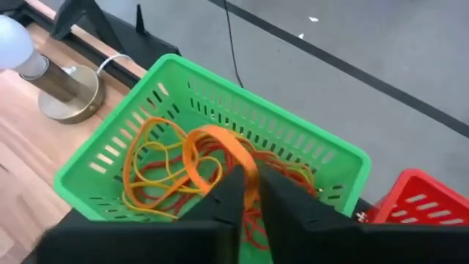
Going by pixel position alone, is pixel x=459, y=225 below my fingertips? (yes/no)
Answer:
yes
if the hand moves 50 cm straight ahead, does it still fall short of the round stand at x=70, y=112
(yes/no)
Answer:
no
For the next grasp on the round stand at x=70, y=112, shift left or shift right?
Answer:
left
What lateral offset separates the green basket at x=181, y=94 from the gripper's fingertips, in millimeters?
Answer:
52 mm to the left
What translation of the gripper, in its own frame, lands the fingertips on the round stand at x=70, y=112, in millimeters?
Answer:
254 mm to the left, 38 mm down, 246 mm forward
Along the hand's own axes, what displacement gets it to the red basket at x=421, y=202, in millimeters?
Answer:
104 mm to the right, 34 mm down, 25 mm forward
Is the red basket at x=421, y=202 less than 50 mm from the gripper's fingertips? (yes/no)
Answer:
no
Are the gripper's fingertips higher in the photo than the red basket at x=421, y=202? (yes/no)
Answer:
yes
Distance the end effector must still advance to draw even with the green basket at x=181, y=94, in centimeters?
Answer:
9.6 cm
